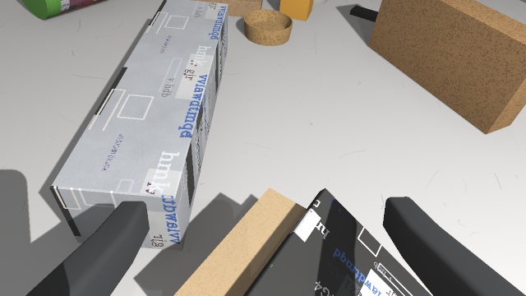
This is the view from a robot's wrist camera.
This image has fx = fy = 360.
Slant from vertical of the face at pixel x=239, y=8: 0°
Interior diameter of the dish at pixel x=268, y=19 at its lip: 5.2 centimetres
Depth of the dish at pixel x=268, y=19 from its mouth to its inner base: 1.4 centimetres
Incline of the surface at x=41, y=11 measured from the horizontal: 90°
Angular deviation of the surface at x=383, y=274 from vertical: 64°
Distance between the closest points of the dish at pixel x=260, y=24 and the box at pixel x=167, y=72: 3.4 centimetres
